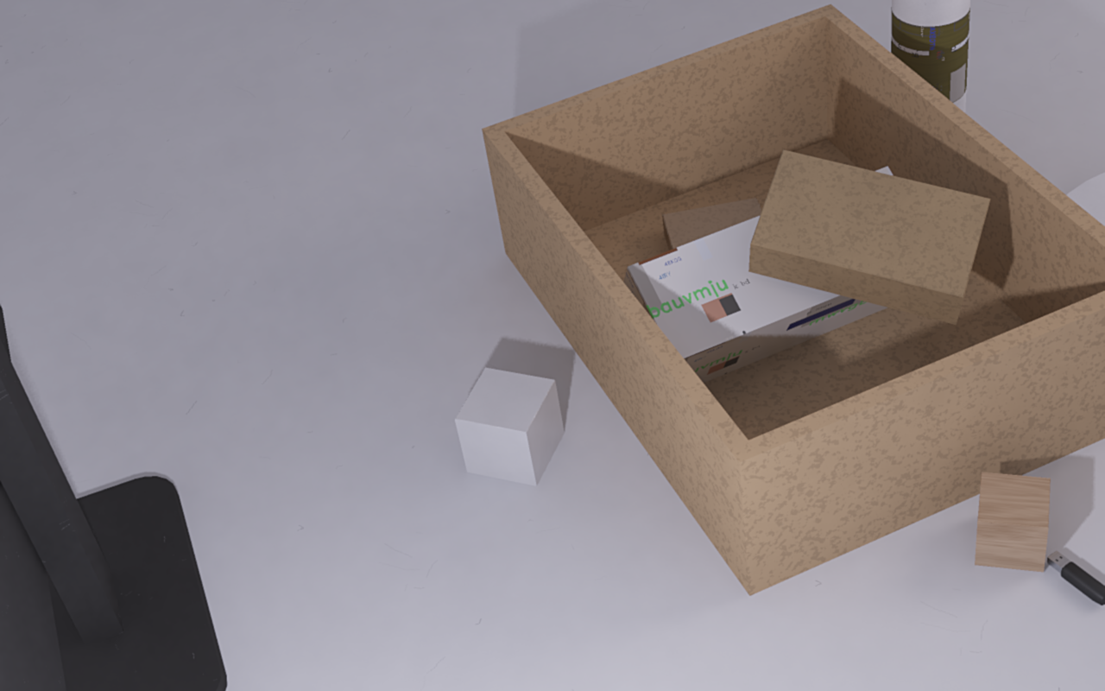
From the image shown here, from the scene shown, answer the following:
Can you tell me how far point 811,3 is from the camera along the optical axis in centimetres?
152.1

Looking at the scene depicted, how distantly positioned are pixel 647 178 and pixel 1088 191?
0.337m

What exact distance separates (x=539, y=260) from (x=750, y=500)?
1.029 feet

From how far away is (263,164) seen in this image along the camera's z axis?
4.723 feet

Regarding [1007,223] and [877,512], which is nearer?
[877,512]

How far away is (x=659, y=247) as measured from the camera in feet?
4.191

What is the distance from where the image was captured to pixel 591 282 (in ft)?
3.580

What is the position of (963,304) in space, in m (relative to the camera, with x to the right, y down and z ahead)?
(0.298, -0.030, 1.184)

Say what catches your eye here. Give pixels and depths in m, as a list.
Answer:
- box (868, 236): 1.076 m

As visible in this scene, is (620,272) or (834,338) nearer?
(834,338)

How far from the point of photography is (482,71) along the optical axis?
150.7 cm

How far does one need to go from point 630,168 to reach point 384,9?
0.442 m

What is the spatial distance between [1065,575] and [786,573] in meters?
0.167

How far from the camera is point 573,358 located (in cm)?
119.9

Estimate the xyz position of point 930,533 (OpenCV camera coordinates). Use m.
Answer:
(0.239, 0.119, 1.034)

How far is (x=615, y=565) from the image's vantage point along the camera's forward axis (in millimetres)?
1048

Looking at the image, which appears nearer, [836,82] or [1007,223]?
[1007,223]

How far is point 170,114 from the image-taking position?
152.1 centimetres
